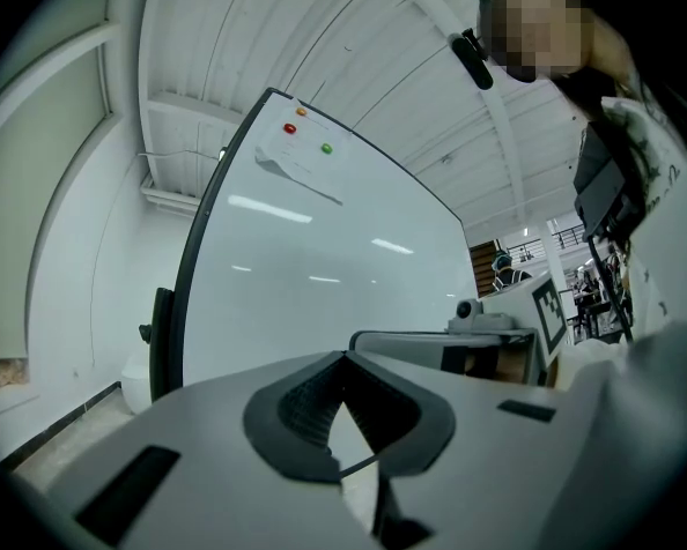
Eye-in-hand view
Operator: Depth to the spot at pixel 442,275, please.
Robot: 577 mm.
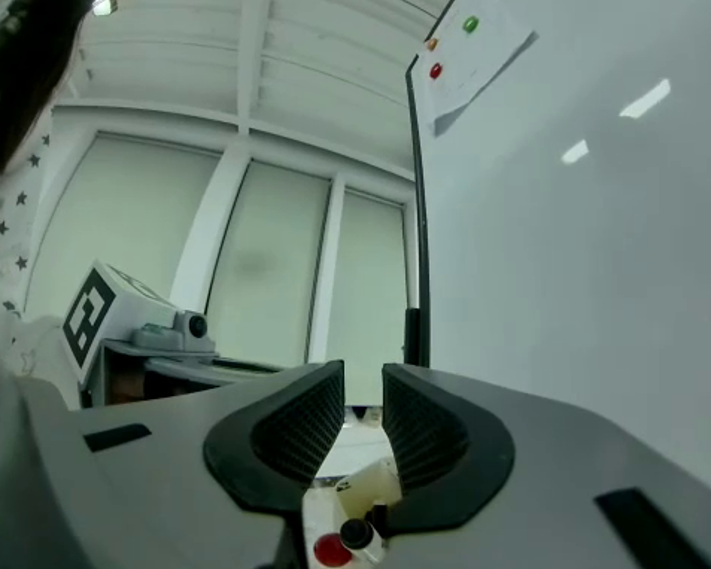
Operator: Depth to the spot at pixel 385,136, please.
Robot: 1638 mm.
